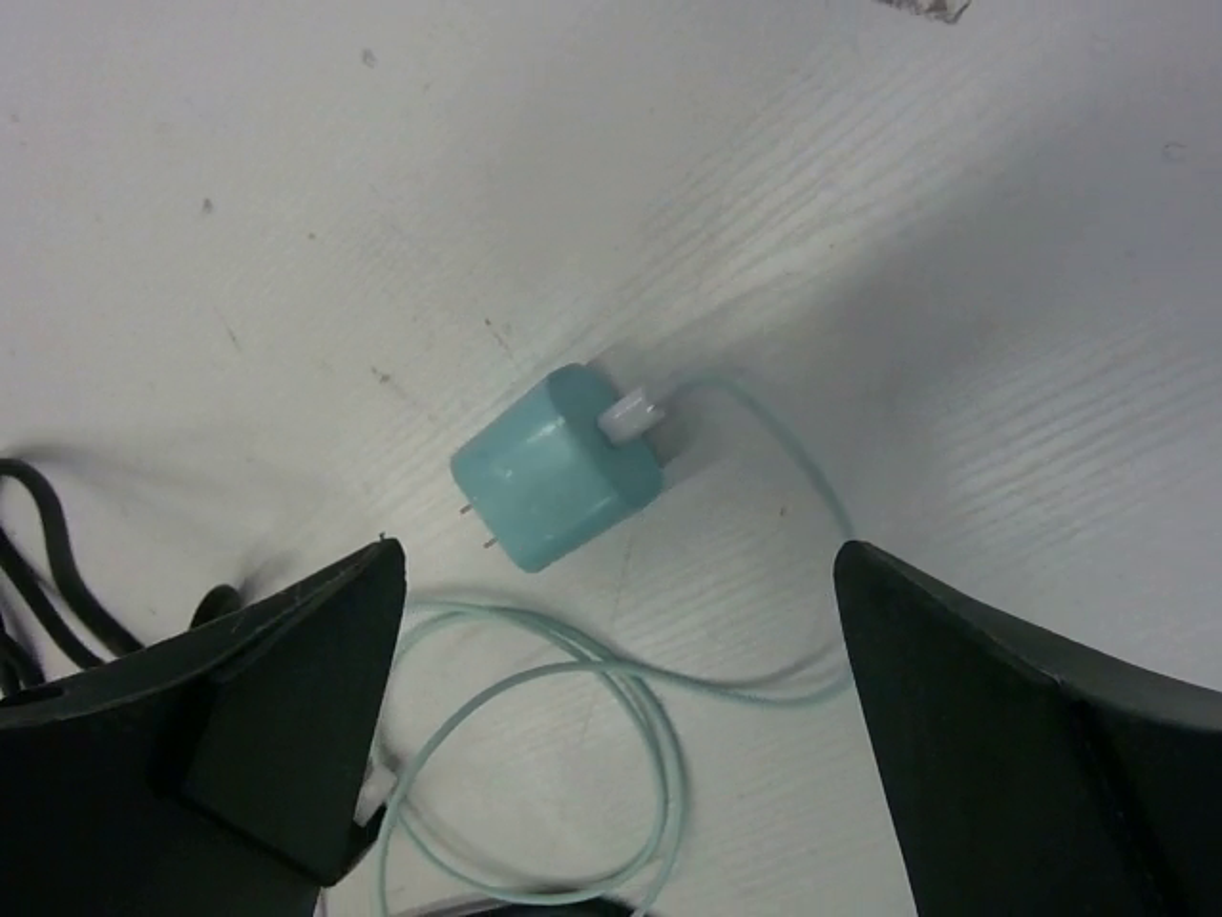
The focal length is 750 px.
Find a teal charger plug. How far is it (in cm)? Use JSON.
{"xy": [548, 482], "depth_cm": 19.9}
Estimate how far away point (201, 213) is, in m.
0.241
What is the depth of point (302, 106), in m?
0.221
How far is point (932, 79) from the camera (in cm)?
17.3
